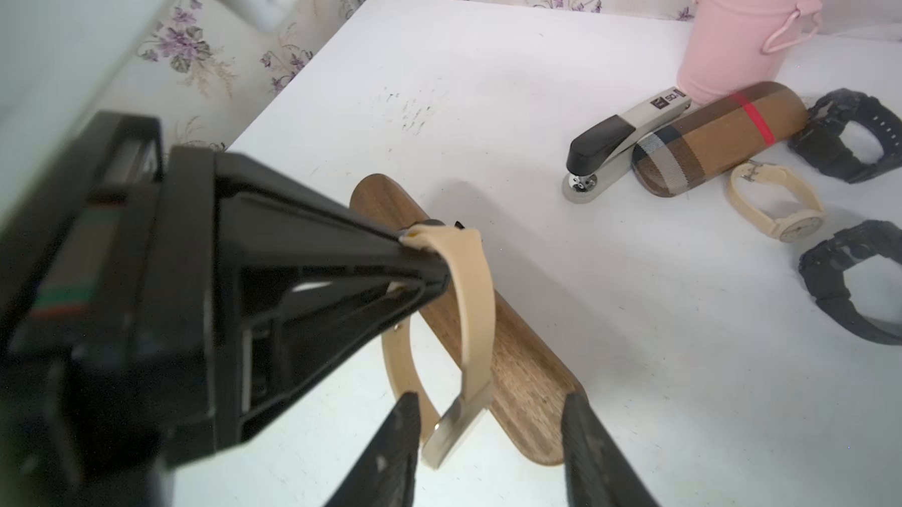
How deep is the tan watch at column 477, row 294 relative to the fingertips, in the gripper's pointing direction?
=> 0.023 meters
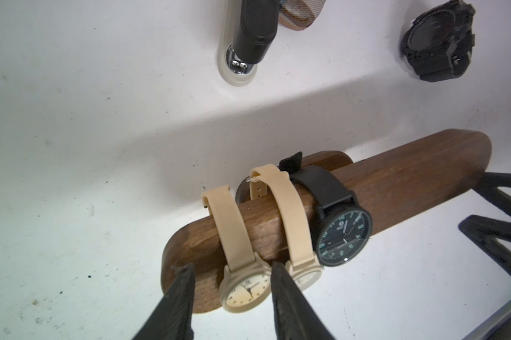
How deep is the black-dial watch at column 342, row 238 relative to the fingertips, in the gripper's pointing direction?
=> 0.022 meters
